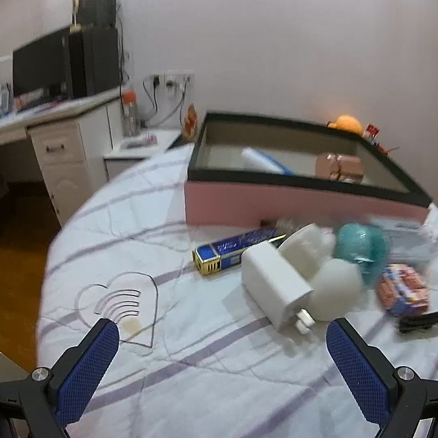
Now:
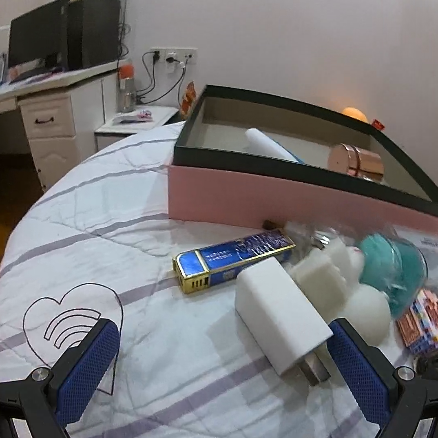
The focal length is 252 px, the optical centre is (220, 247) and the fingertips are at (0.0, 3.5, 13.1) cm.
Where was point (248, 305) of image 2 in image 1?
[250, 276]
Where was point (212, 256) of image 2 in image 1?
[222, 246]
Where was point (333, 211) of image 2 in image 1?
[318, 208]
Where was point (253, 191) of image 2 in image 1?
[250, 197]
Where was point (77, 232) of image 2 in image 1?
[114, 237]
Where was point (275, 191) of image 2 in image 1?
[268, 197]
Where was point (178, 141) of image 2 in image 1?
[190, 164]
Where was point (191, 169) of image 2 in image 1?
[201, 185]
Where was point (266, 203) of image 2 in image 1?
[262, 206]
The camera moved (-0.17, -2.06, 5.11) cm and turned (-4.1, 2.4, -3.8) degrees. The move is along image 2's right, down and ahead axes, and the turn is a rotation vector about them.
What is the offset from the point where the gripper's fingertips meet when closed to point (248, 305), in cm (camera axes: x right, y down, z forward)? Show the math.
Match in image 1: (250, 276)
Lens distortion: small
Without the rotation = (250, 276) rotated by (4.1, -2.4, 3.8) degrees = (238, 259)
Parallax in y = 259 - 305 = -46 px
Pixels from centre = 259 - 247 = 12 px
Depth = (focal length * move down - pixels from centre * move ahead) / parallax = (252 * (-2.06) - 12 * 5.11) / (-46) = (-519.12 - 61.32) / (-46) = -580.44 / (-46) = 12.6 cm
Right of the camera = (x - centre x) * depth / focal length = (248 - 220) * 12.6 / 252 = 1.4 cm
Down from the camera = (y - centre y) * depth / focal length = (305 - 247) * 12.6 / 252 = 2.9 cm
Offset = (right, down, depth) - fingertips = (1.4, 2.9, 12.6) - (0.0, 3.5, 13.1) = (1.4, -0.6, -0.5) cm
Would closing now pinch that exact spot? yes
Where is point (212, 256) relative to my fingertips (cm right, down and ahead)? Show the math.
Match in image 1: (222, 246)
Lens distortion: small
Without the rotation = (222, 246) rotated by (4.1, -2.4, 3.8) degrees = (212, 228)
Parallax in y = 228 - 256 = -28 px
Pixels from centre = 228 - 247 = -19 px
Depth = (focal length * move down - pixels from centre * move ahead) / parallax = (252 * (-2.06) - (-19) * 5.11) / (-28) = (-519.12 - (-97.09)) / (-28) = -422.03 / (-28) = 15.1 cm
Right of the camera = (x - centre x) * depth / focal length = (212 - 220) * 15.1 / 252 = -0.5 cm
Down from the camera = (y - centre y) * depth / focal length = (256 - 247) * 15.1 / 252 = 0.5 cm
Offset = (right, down, depth) - fingertips = (-0.5, 0.5, 15.1) - (0.0, 3.5, 13.1) = (-0.5, -3.0, 2.0) cm
Would closing now pinch that exact spot? no
